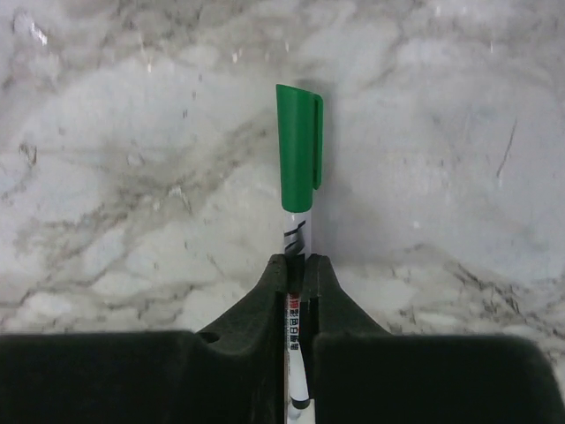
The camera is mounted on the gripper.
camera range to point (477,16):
11.2 cm
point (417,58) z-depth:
12.0 cm
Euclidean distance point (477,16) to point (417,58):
2.1 cm
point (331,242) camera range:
15.2 cm
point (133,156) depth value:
14.9 cm
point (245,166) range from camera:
14.4 cm
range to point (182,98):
13.7 cm
